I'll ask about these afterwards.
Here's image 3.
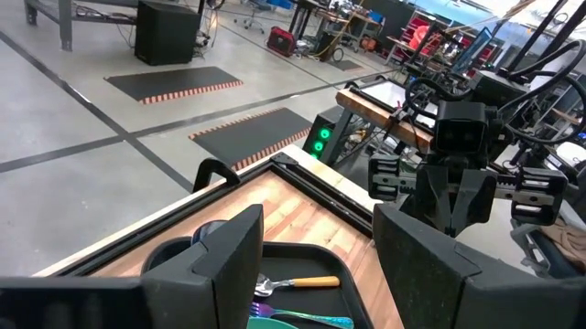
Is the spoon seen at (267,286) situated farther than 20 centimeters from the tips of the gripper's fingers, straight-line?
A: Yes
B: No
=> A
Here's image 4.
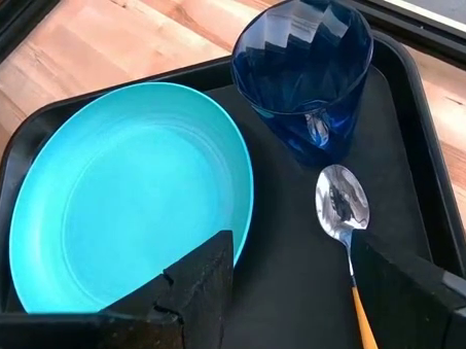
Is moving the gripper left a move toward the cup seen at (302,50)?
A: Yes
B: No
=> B
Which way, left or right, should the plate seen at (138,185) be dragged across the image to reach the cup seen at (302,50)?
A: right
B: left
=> A
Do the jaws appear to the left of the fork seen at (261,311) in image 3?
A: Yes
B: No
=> B
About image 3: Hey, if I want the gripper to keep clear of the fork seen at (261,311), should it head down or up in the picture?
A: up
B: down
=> A
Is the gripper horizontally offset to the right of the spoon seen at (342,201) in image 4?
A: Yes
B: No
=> B
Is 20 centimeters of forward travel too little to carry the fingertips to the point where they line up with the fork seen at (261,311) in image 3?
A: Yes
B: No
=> A
